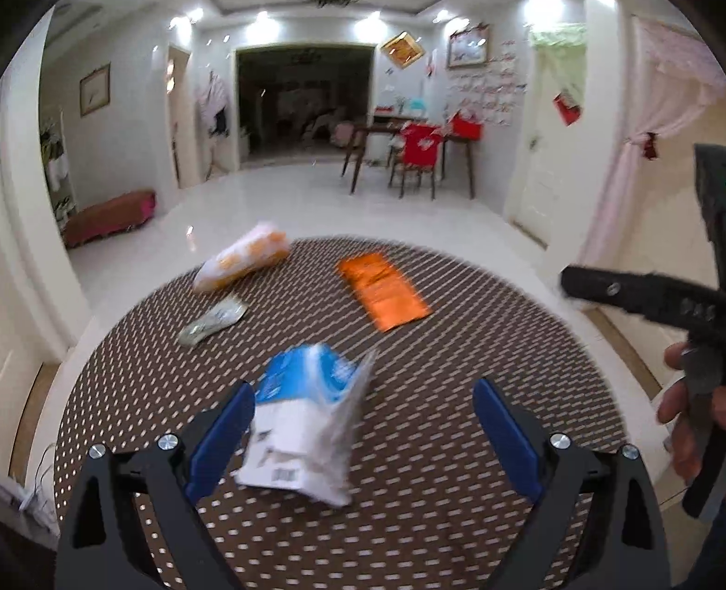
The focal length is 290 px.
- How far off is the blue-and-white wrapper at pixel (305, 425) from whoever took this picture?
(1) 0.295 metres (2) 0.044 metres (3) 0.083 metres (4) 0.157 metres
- (4) 0.157 metres
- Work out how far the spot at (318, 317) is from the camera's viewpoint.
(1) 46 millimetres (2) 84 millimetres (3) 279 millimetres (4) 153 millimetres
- (3) 279 millimetres
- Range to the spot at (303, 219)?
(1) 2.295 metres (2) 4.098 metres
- (1) 2.295 metres
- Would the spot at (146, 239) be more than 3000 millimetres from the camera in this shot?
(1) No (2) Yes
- (1) No
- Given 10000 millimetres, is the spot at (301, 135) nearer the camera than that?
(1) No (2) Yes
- (2) Yes
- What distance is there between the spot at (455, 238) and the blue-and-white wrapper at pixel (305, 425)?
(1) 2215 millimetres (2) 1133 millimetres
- (1) 2215 millimetres
